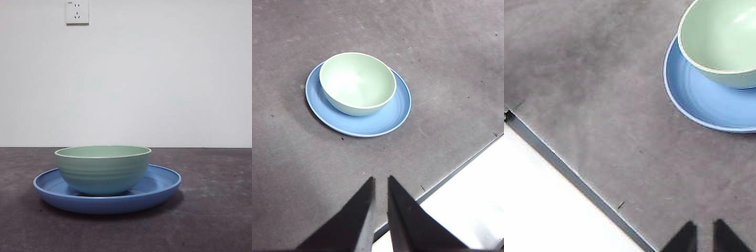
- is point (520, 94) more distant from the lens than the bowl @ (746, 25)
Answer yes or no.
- yes
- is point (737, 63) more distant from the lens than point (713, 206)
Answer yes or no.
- yes
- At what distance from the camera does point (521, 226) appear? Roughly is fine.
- 18 inches
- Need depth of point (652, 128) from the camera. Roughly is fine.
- 18 inches
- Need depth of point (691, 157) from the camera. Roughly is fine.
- 17 inches
